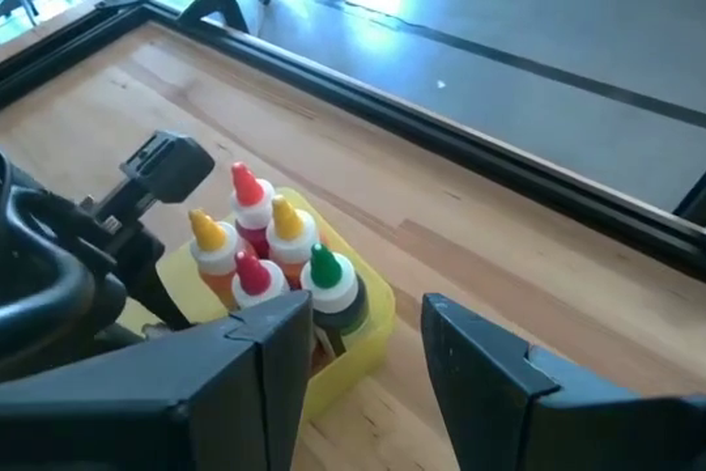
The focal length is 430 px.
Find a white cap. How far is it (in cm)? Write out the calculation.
Pixel: (252, 216)
Endpoints: (235, 215), (274, 196)
Span in the image = sqrt((274 - 235)^2 + (215 - 196)^2) = 43 px
Actual span ≈ 2.5 cm
Distance from the camera = focal length * actual span / span in the image = 430 * 2.5 / 43 = 25.0 cm
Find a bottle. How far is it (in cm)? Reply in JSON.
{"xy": [331, 279], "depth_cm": 21.3}
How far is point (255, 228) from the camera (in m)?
0.24
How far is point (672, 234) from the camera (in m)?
0.28
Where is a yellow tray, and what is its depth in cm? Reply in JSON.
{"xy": [334, 380], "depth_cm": 25.0}
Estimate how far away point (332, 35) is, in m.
2.08
